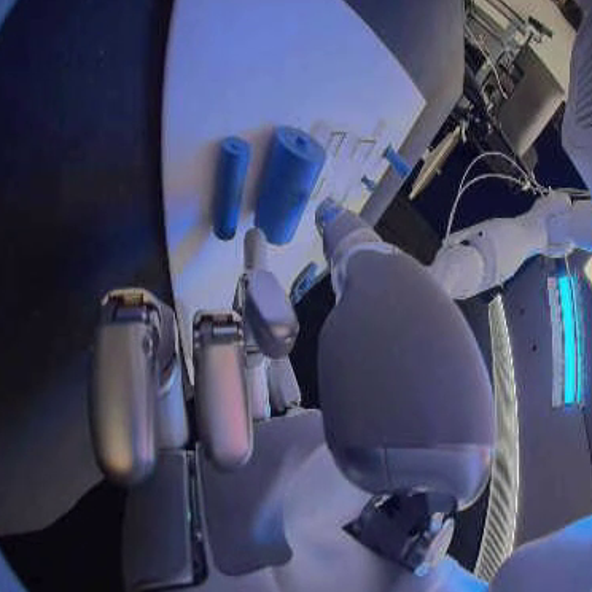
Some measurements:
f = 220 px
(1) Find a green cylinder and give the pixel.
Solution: This image doesn't seem to have a green cylinder in it.
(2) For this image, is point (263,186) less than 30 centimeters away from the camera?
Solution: yes
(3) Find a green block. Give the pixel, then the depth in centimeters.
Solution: I can't tell, because I don't see any green block.
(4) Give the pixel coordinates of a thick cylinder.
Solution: (290,183)
